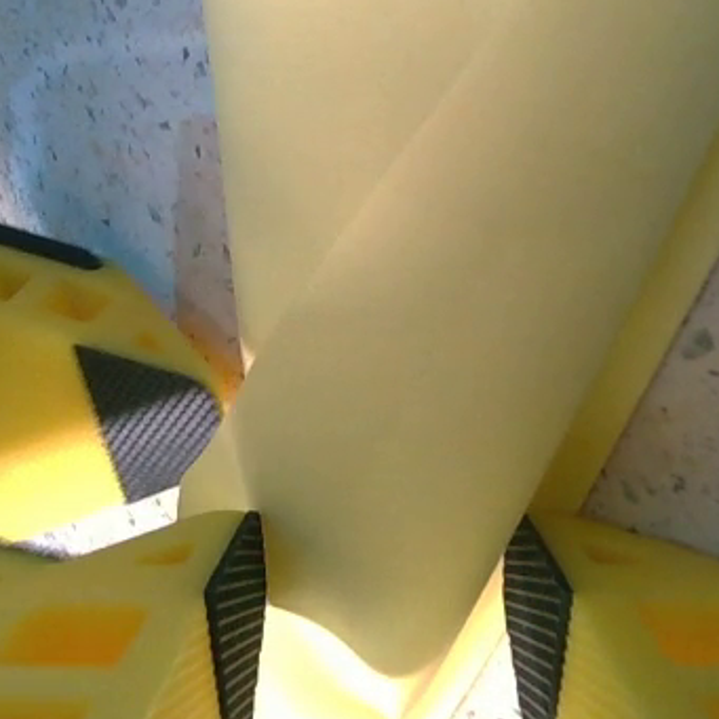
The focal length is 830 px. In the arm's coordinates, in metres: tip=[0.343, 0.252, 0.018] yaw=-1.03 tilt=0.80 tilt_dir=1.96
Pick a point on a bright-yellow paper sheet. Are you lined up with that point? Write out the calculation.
Bright-yellow paper sheet: at (504, 114)
Going straight down, the gripper lands at: (386, 551)
Gap right in the image ~ 0.012 m
Gap up in the image ~ 0.050 m
Image right, in the arm's axes = (cos(yaw), sin(yaw)) = (cos(-1.03), sin(-1.03)) = (0.515, -0.857)
Image up, in the arm's axes = (-sin(yaw), cos(yaw)) = (0.857, 0.515)
Move = gap right * image right + gap up * image up = 0.012 * (0.515, -0.857) + 0.050 * (0.857, 0.515) = (0.049, 0.015) m
Goal = tip + move = (0.343, 0.252) + (0.049, 0.015) = (0.392, 0.267) m
Distance to move = sqrt(0.049**2 + 0.015**2) = 0.051 m
Lined up (within 0.02 m)? 0.051 >= 0.02, so no
